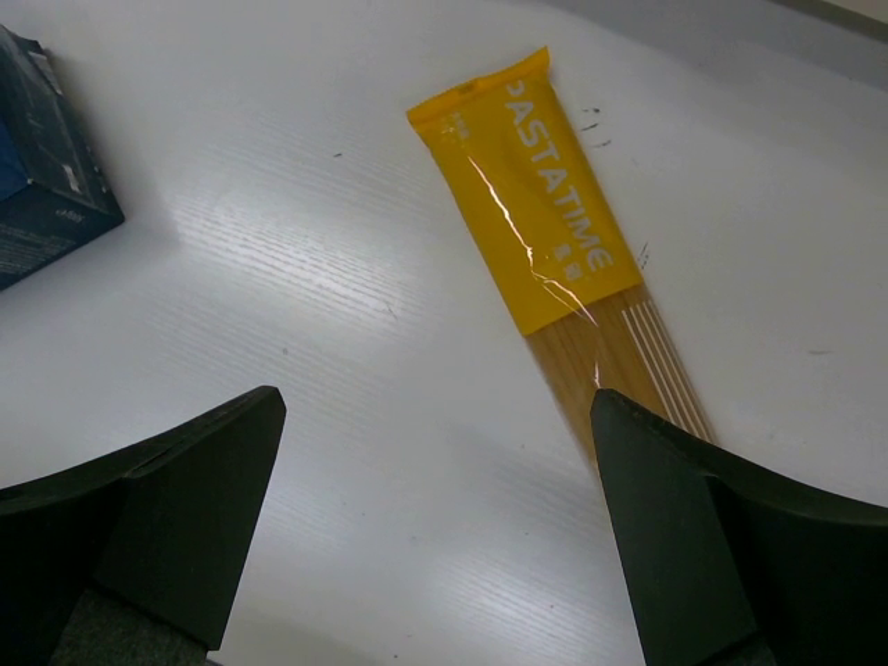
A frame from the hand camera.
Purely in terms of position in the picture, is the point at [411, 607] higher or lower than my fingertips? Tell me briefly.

In the picture, the point at [411, 607] appears lower than the fingertips.

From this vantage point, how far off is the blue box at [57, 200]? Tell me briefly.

The camera is 0.302m from the blue box.

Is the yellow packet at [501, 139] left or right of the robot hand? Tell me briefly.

I'd say right.

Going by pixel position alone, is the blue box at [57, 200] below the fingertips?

No.

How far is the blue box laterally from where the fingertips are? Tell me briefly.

Estimate: 0.219m left.

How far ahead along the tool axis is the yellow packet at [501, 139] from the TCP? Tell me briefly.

0.210m along the approach axis.

